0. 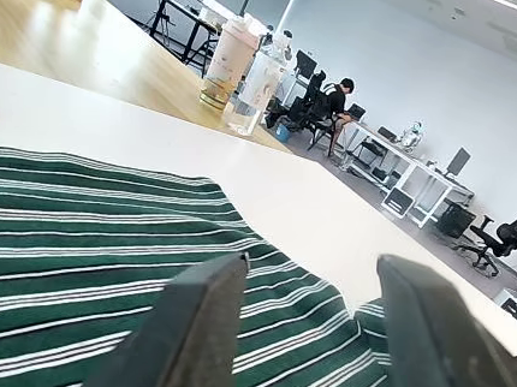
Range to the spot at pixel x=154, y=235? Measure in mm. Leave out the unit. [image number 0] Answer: 289
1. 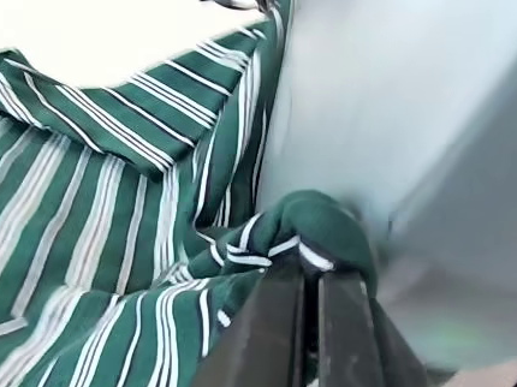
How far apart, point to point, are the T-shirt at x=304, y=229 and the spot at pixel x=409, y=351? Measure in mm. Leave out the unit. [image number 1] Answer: 34
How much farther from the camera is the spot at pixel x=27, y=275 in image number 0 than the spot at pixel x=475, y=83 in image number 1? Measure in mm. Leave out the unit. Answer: 121
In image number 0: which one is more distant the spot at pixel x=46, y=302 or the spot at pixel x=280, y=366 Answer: spot at pixel x=280, y=366
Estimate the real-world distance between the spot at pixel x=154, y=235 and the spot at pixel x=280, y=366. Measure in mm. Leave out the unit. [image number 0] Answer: 138
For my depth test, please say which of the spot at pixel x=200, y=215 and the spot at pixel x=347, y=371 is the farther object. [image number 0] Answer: spot at pixel x=200, y=215
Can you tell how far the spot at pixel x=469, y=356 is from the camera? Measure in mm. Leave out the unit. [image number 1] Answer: 128
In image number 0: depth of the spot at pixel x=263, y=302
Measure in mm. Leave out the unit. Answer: 274
